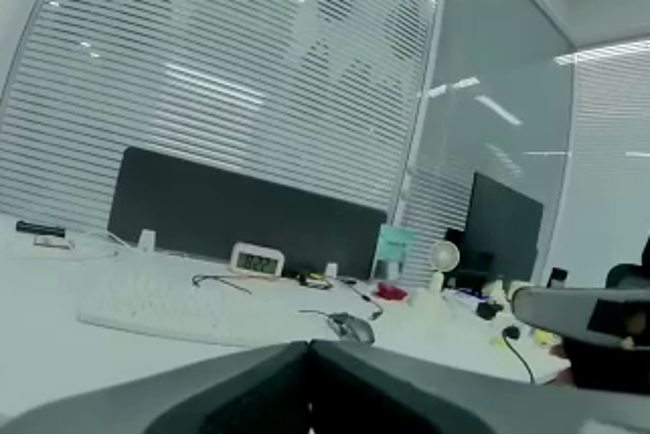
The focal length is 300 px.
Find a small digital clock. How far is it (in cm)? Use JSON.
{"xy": [248, 258], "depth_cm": 77.6}
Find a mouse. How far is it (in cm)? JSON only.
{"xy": [347, 327], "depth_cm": 54.6}
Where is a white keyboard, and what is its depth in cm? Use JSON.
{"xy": [148, 297], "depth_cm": 43.9}
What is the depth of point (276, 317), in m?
0.516
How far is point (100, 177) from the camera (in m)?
0.699
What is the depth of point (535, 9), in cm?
143.2
